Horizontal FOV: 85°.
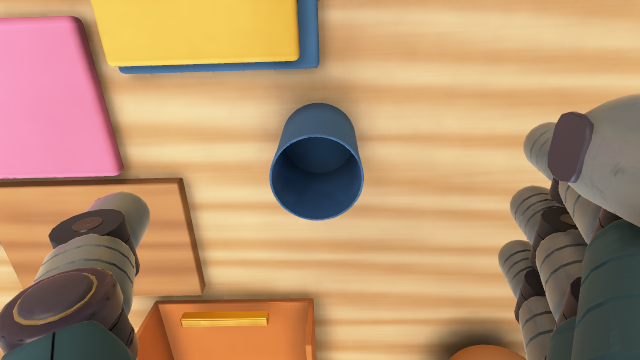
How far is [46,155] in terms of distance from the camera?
1.365ft

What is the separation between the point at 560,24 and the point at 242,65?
1.119 ft

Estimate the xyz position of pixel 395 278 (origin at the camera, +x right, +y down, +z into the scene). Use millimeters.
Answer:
(111, 145, 512)

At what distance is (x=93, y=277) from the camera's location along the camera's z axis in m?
0.125

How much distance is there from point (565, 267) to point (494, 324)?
48.8 centimetres

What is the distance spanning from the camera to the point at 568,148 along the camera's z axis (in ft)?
0.301

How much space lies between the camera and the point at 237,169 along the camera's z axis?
44.4cm

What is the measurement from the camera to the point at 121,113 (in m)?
0.416

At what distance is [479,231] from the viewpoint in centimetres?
47.7

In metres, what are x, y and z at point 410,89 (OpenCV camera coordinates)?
(0.104, -0.104, 0.400)

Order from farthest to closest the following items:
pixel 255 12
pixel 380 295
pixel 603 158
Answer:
pixel 380 295
pixel 255 12
pixel 603 158

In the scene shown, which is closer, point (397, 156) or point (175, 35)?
point (175, 35)

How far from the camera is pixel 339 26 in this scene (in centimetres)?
37.4

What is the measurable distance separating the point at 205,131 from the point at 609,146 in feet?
1.324

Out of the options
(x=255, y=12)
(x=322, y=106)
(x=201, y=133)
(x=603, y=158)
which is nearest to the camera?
(x=603, y=158)

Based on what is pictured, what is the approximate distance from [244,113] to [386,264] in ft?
0.941

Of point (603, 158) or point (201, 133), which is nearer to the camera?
point (603, 158)

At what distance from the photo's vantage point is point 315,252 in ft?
1.625

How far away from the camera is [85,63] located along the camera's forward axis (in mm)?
375

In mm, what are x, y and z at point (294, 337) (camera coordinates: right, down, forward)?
(-40, 246, 545)

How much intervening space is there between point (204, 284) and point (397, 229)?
292mm

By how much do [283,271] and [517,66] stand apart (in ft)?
1.300

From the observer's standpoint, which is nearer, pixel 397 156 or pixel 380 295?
pixel 397 156
